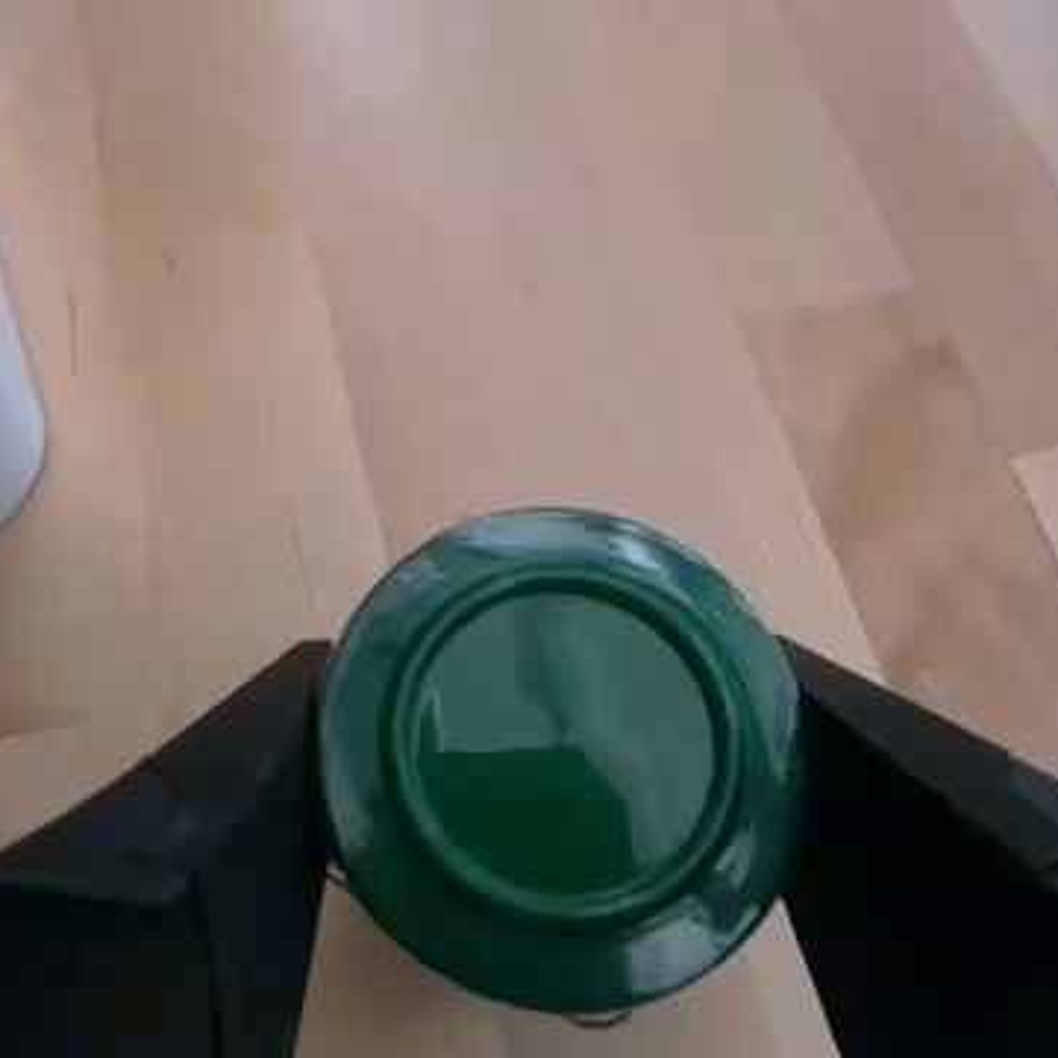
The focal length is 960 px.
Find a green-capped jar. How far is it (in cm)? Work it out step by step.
Location: (553, 745)
Endpoints: (321, 765), (800, 765)
Size in pixels = 800 - 321 = 479 px
True size ≈ 4.1 cm
Depth = focal length * true size / size in pixels = 960 * 4.1 / 479 = 8.2 cm
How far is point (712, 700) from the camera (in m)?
0.079
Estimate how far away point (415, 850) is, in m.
0.077
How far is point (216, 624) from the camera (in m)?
0.198
